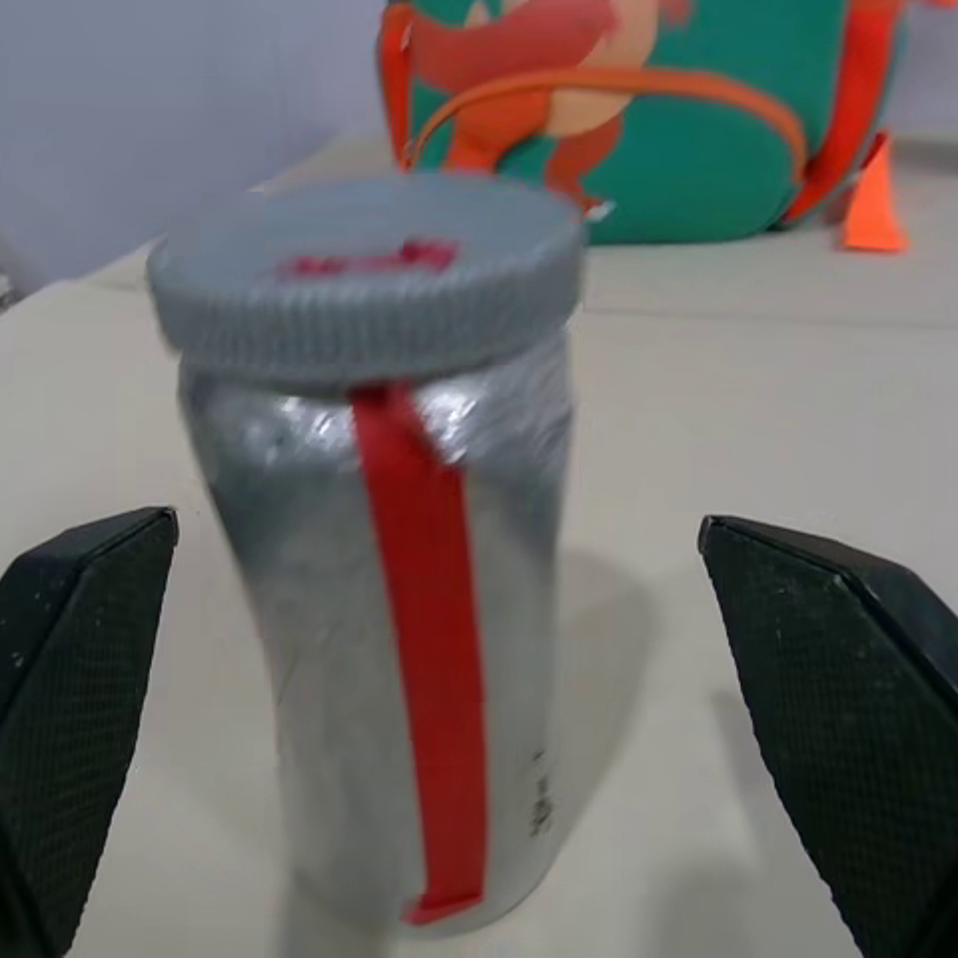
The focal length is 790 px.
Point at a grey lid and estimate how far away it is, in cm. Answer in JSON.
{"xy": [424, 274], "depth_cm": 7.9}
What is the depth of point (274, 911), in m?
0.133
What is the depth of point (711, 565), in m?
0.101
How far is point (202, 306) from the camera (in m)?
0.085
